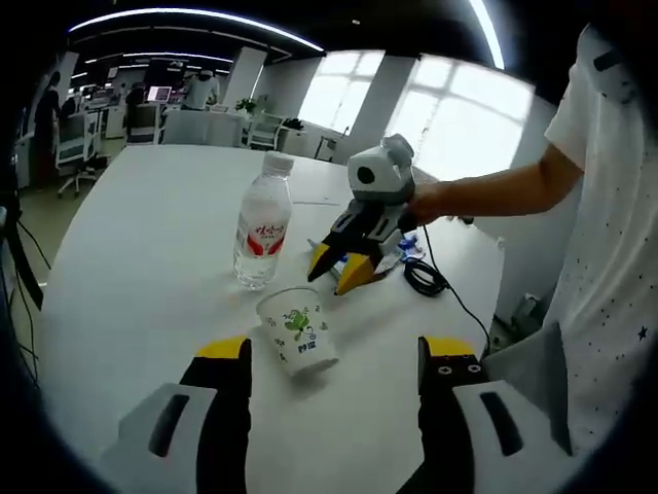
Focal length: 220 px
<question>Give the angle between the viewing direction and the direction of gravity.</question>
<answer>~60 degrees</answer>
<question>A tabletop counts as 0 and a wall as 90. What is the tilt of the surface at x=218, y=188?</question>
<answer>~0 degrees</answer>
